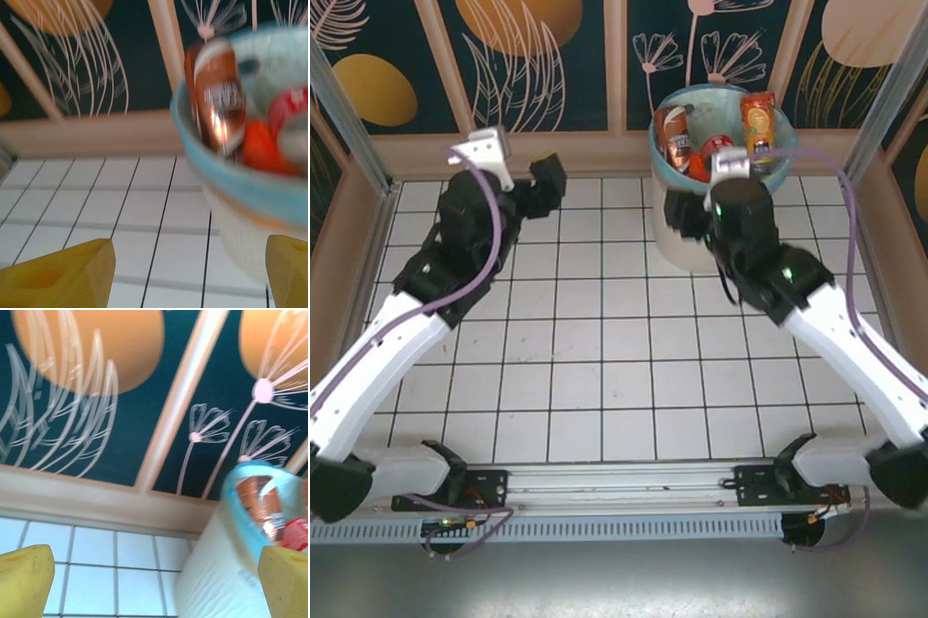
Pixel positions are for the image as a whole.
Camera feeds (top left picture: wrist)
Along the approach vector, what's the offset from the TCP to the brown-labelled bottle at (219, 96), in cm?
~18.3 centimetres
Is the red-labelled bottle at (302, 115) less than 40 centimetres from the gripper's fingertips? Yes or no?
yes
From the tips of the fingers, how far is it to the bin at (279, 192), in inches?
~4.4 inches
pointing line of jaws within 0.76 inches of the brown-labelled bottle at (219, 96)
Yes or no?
no
